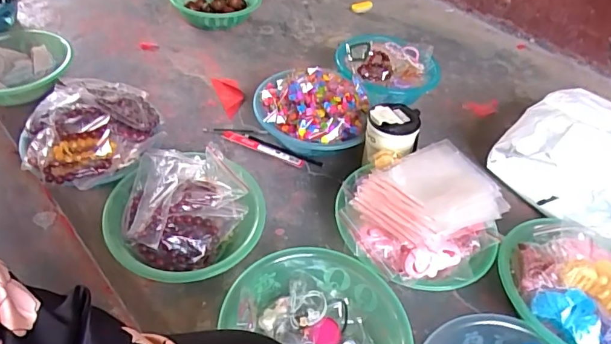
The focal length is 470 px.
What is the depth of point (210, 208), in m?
0.69
